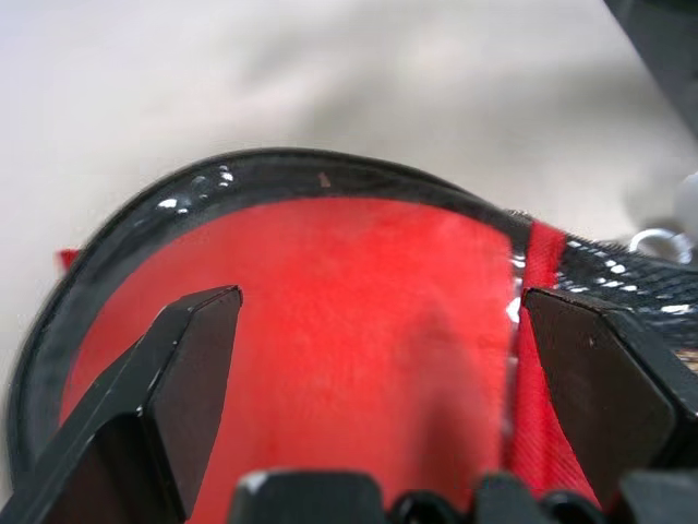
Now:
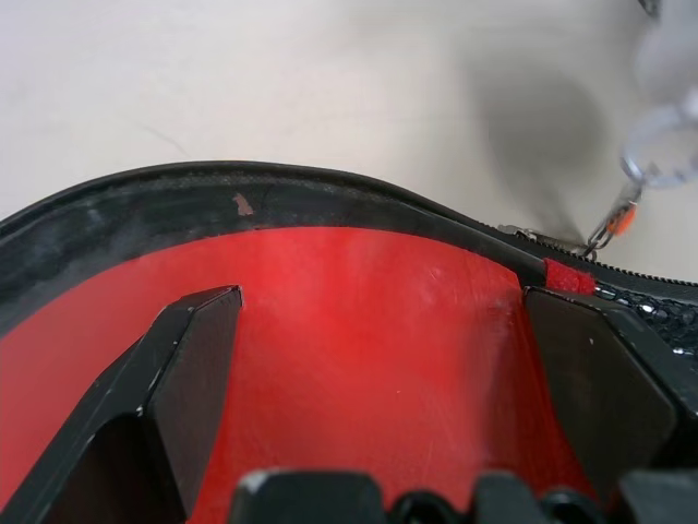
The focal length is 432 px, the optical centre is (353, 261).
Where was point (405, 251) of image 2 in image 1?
[444, 213]
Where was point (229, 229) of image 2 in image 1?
[320, 190]
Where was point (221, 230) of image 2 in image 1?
[315, 190]
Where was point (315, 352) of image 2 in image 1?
[376, 269]
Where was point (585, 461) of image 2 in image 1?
on the gripper
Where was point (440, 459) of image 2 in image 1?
[457, 343]
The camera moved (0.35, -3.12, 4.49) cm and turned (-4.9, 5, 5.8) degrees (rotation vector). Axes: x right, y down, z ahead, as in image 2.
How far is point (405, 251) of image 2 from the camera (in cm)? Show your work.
Match in image 1: (444, 213)
Lens distortion: small
Corrected for the turn = (444, 213) rotated by (4.9, -5, -5.8) degrees = (399, 169)
Disparity in y = 169 − 251 = -82 px
Pixels from centre = 169 − 261 = -92 px
Depth = (focal length × move down − pixels from centre × move ahead) ÷ disparity = (432 × (-3.12) − (-92) × 4.49) ÷ (-82) = (-1347.84 − (-413.08)) ÷ (-82) = -934.76 ÷ (-82) = 11.4 cm
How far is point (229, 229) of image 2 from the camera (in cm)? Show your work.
Match in image 1: (320, 190)
Lens distortion: small
Corrected for the turn = (320, 190) rotated by (4.9, -5, -5.8) degrees = (272, 156)
Disparity in y = 156 − 229 = -73 px
Pixels from centre = 156 − 261 = -105 px
Depth = (focal length × move down − pixels from centre × move ahead) ÷ disparity = (432 × (-3.12) − (-105) × 4.49) ÷ (-73) = (-1347.84 − (-471.45)) ÷ (-73) = -876.39 ÷ (-73) = 12.0 cm
